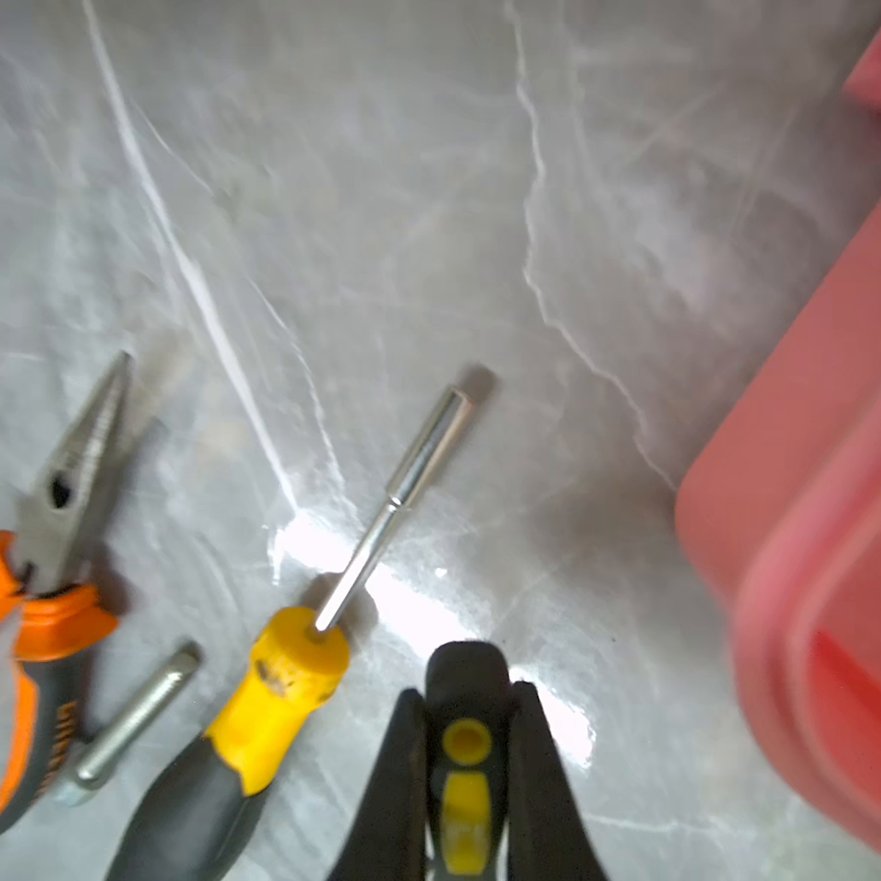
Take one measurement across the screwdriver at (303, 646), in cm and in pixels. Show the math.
True size ≈ 2.4 cm
Edges: (268, 623), (343, 673)
Apparent size = √((343 - 268)² + (673 - 623)²) = 90 px
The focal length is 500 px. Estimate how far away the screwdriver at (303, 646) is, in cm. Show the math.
Depth = focal length × true size / apparent size = 500 × 2.4 / 90 = 13.3 cm
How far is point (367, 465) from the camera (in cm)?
14.5
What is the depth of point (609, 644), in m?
0.14
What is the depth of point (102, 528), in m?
0.16
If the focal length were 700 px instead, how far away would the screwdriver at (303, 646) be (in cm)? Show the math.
Depth = focal length × true size / apparent size = 700 × 2.4 / 90 = 18.7 cm
